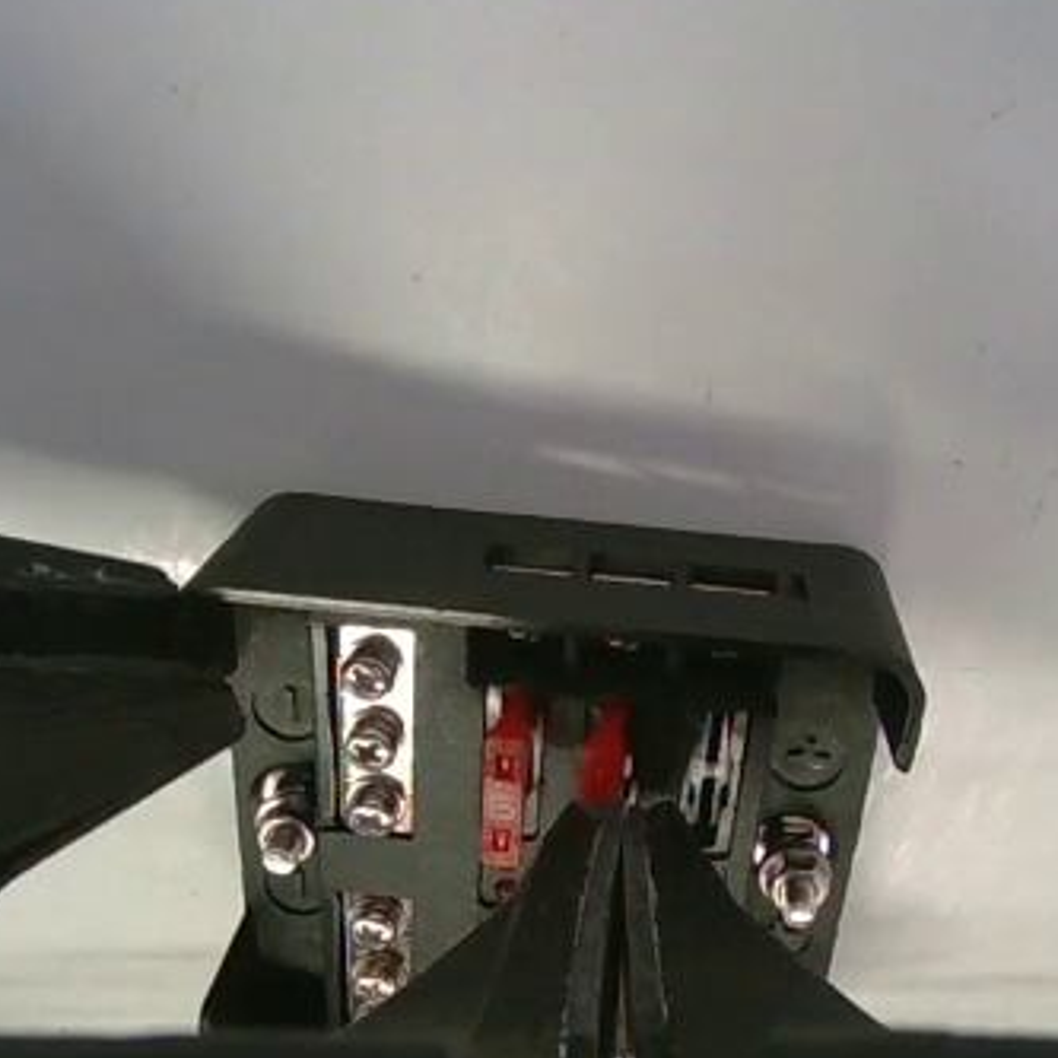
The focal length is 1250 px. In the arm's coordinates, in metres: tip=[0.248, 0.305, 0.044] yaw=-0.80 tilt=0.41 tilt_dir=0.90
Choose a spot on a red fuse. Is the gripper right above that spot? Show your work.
Red fuse: at (513, 745)
Where the gripper would land: (604, 782)
Offset right in the image ≈ -0.011 m
Offset up in the image ≈ 0.006 m
Image right, in the arm's axes = (cos(yaw), sin(yaw)) = (cos(-0.80), sin(-0.80)) = (0.697, -0.717)
Image up, in the arm's axes = (-sin(yaw), cos(yaw)) = (0.717, 0.697)
Move = offset right × image right + offset up × image up = -0.011 × (0.697, -0.717) + 0.006 × (0.717, 0.697) = (-0.003, 0.012) m
Goal = tip + move = (0.248, 0.305) + (-0.003, 0.012) = (0.245, 0.317) m
Distance to move = √((-0.003)² + 0.012²) = 0.012 m
Lined up (within 0.02 m)? 0.012 < 0.02, so yes
